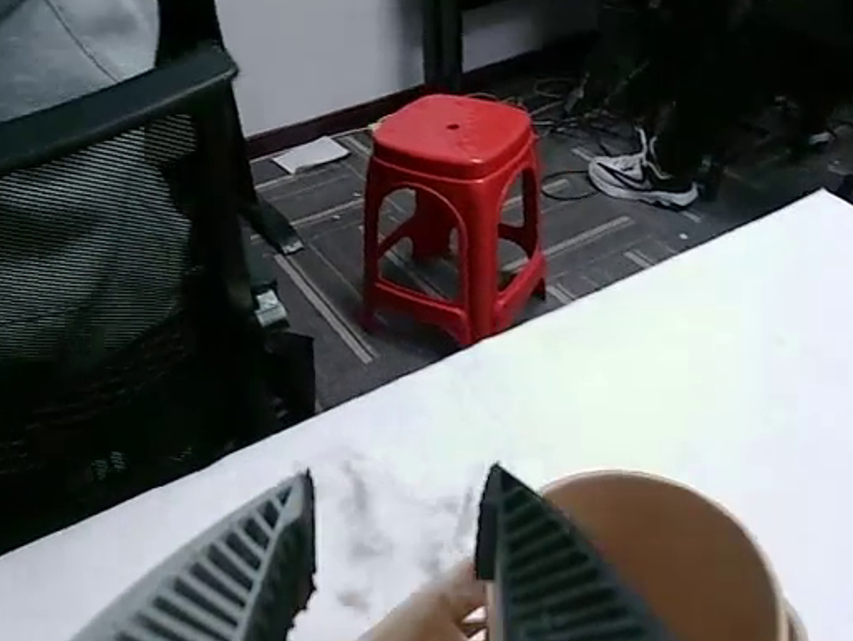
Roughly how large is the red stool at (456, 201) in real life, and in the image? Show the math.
Real size ≈ 46.6 cm
Opposite edges: (451, 335), (461, 95)
Apparent size = √((461 − 451)² + (335 − 95)²) = 240 px
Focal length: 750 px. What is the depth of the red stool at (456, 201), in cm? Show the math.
Distance = focal length × real size ÷ apparent size = 750 × 46.6 ÷ 240 = 145.6 cm
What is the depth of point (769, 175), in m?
1.922
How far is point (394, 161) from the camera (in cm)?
135.0
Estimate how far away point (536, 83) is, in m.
2.374
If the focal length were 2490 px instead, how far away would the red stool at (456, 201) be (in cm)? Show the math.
Distance = focal length × real size ÷ apparent size = 2490 × 46.6 ÷ 240 = 483.5 cm
